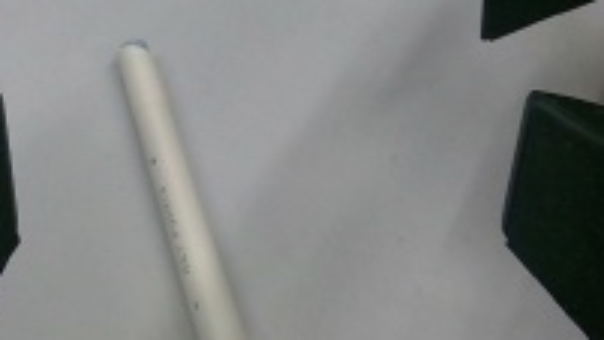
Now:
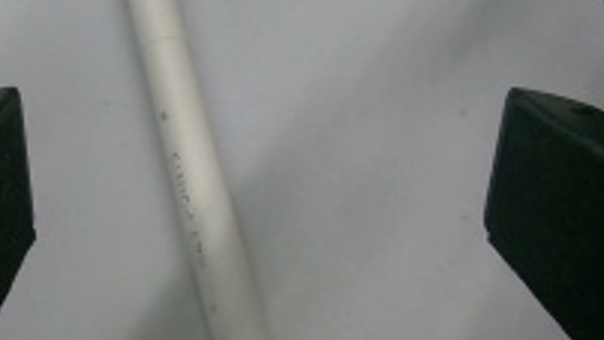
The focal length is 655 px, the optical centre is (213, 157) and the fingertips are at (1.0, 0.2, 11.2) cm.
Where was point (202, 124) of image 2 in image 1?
[185, 167]
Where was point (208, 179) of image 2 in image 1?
[191, 206]
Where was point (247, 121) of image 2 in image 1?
[222, 168]
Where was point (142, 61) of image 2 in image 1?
[135, 122]
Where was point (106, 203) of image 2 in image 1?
[105, 232]
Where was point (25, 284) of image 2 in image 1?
[18, 309]
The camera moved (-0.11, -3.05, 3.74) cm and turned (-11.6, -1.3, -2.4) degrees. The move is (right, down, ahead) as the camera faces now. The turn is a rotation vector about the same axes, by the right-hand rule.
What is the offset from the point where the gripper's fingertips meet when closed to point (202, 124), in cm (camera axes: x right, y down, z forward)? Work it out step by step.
Same point in image 1: (185, 167)
Lens distortion: small
Without the rotation = (185, 167) rotated by (11.6, 1.3, 2.4) degrees = (202, 32)
Parallax in y = 32 − 124 = -92 px
Pixels from centre = 32 − 157 = -125 px
Depth = (focal length × move down − pixels from centre × move ahead) / parallax = (655 × (-3.05) − (-125) × 3.74) / (-92) = (-1997.75 − (-467.5)) / (-92) = -1530.25 / (-92) = 16.6 cm
Right of the camera = (x − centre x) × depth / focal length = (202 − 213) × 16.6 / 655 = -0.3 cm
Down from the camera = (y − centre y) × depth / focal length = (124 − 157) × 16.6 / 655 = -0.8 cm
From the fingertips = (right, down, depth) − fingertips = (-0.3, -0.8, 16.6) − (1.0, 0.2, 11.2) = (-1.3, -1.0, 5.4) cm
Is that point where the fingertips would close? no
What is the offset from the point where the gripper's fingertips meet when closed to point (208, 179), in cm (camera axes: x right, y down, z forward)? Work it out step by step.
Same point in image 1: (191, 206)
Lens distortion: small
Without the rotation = (191, 206) rotated by (11.6, 1.3, 2.4) degrees = (207, 72)
Parallax in y = 72 − 179 = -107 px
Pixels from centre = 72 − 157 = -85 px
Depth = (focal length × move down − pixels from centre × move ahead) / parallax = (655 × (-3.05) − (-85) × 3.74) / (-107) = (-1997.75 − (-317.9)) / (-107) = -1679.85 / (-107) = 15.7 cm
Right of the camera = (x − centre x) × depth / focal length = (208 − 213) × 15.7 / 655 = -0.1 cm
Down from the camera = (y − centre y) × depth / focal length = (179 − 157) × 15.7 / 655 = 0.5 cm
From the fingertips = (right, down, depth) − fingertips = (-0.1, 0.5, 15.7) − (1.0, 0.2, 11.2) = (-1.1, 0.3, 4.5) cm
Is that point where the fingertips would close? no
